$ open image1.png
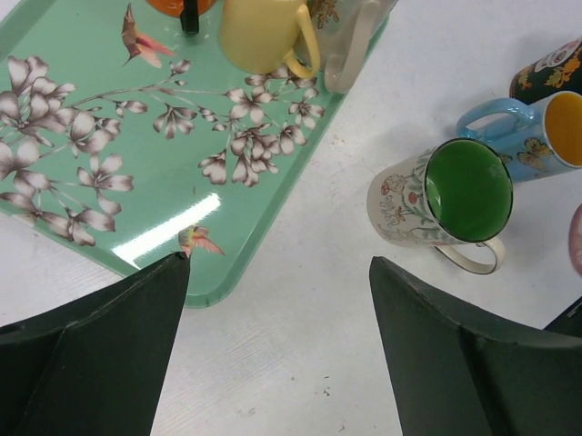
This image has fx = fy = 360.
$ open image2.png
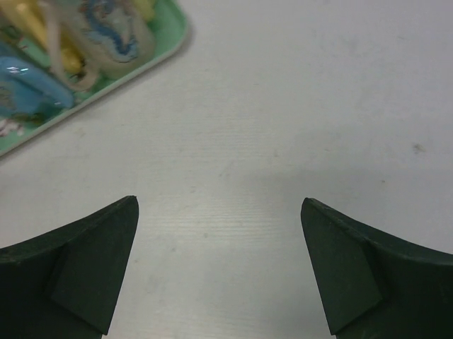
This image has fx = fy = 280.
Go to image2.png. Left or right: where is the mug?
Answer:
left
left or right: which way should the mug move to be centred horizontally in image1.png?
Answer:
left
